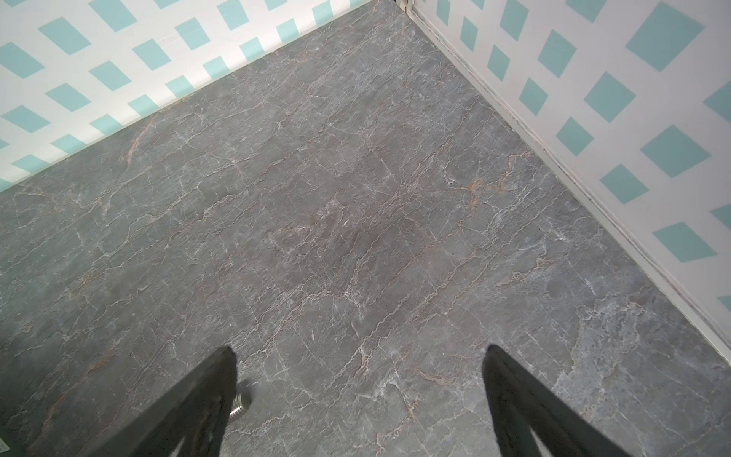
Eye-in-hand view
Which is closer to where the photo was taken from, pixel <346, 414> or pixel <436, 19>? pixel <346, 414>
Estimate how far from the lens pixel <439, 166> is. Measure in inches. 10.3
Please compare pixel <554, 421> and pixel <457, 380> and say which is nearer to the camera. pixel <554, 421>
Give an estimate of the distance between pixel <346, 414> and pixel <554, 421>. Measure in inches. 7.0
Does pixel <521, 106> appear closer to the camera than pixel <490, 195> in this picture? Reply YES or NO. NO
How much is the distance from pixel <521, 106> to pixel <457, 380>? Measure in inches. 11.5
